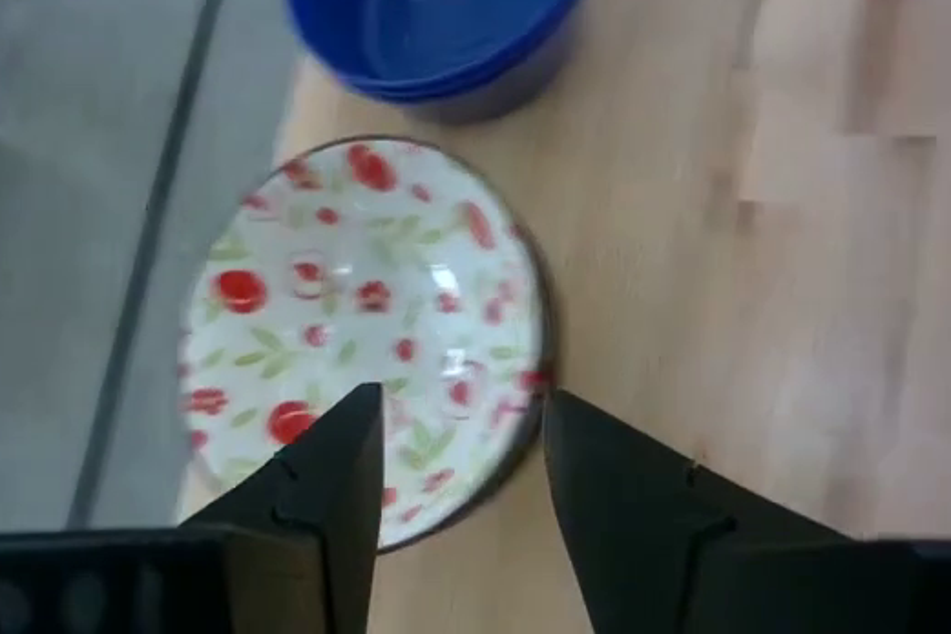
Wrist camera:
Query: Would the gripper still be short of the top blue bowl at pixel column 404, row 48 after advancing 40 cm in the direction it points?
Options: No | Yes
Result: No
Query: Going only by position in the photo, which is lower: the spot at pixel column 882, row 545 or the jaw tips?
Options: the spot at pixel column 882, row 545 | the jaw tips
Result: the spot at pixel column 882, row 545
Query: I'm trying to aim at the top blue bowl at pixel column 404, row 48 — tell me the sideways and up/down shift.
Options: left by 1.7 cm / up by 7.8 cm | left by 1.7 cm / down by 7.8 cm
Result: left by 1.7 cm / up by 7.8 cm
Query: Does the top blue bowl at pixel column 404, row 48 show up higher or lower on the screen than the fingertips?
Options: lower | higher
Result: higher
